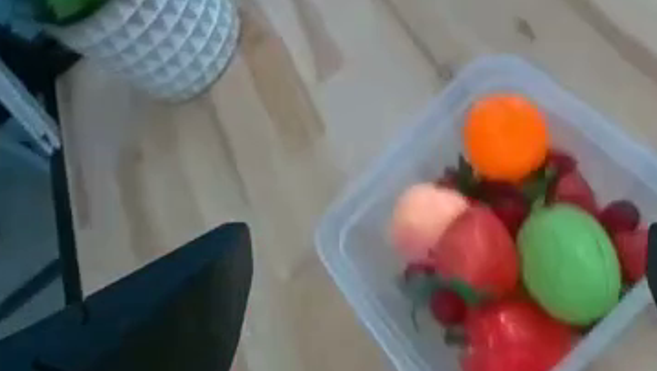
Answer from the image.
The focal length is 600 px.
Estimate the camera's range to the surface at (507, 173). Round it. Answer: The camera is 14 inches from the surface at (507, 173).
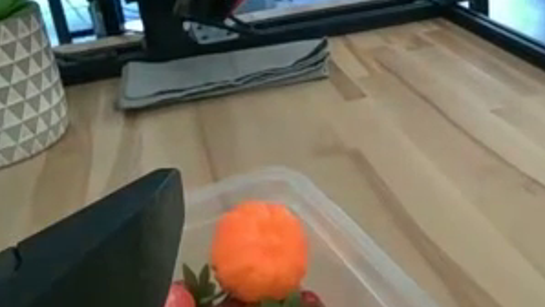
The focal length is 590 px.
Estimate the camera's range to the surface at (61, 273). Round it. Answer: The camera is 3 inches from the surface at (61, 273).
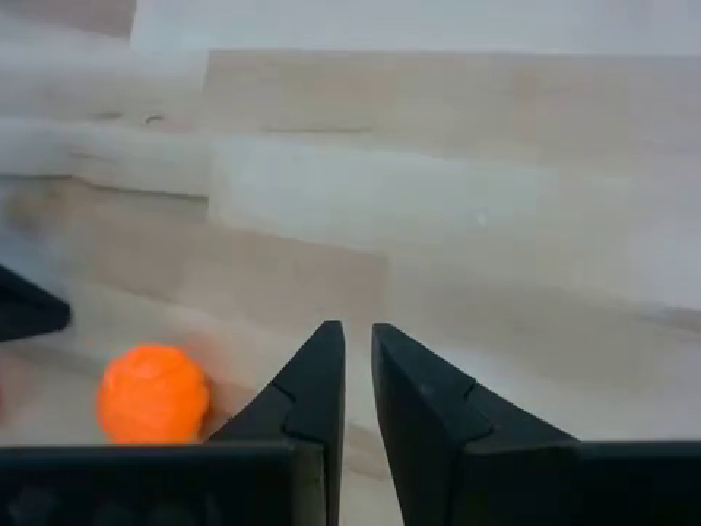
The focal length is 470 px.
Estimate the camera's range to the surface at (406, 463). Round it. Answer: The camera is 3 inches from the surface at (406, 463).
